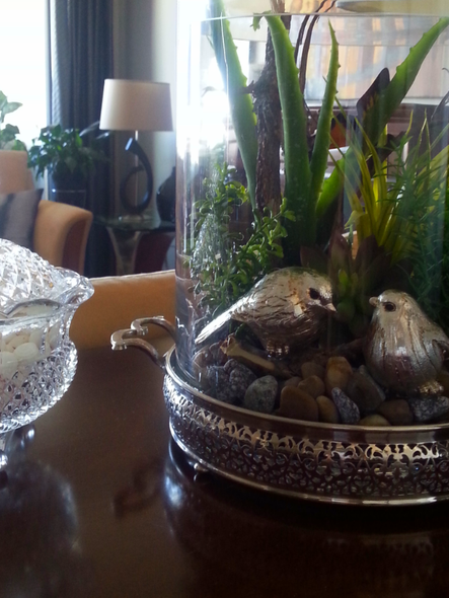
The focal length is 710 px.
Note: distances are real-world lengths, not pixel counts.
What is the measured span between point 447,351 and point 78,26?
408cm

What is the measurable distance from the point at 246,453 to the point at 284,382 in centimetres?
5

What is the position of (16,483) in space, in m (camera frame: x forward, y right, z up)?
(0.49, -0.14, -0.12)

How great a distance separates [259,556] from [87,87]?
13.5 ft

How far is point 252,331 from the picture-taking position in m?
0.48

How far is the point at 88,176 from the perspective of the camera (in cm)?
421

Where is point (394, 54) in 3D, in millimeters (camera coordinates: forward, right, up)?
(473, 117, 168)

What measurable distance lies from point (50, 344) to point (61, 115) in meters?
3.85

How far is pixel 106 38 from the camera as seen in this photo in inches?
165

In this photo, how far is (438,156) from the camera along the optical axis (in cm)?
46

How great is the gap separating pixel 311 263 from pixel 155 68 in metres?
3.91

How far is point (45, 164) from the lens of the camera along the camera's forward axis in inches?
144

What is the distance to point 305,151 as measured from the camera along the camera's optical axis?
1.54 feet

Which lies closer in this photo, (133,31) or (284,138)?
(284,138)

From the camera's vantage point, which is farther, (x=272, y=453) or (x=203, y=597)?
(x=272, y=453)

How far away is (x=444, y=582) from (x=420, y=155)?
25 centimetres

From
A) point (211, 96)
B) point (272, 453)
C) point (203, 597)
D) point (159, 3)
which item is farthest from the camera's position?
point (159, 3)

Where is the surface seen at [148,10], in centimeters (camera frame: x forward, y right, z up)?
(405, -45, 169)

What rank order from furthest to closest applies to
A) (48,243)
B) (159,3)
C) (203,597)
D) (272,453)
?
1. (159,3)
2. (48,243)
3. (272,453)
4. (203,597)

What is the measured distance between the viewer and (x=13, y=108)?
12.9 feet

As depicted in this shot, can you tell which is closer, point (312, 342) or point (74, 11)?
point (312, 342)

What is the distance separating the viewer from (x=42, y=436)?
557 mm

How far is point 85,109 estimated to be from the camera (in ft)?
13.8
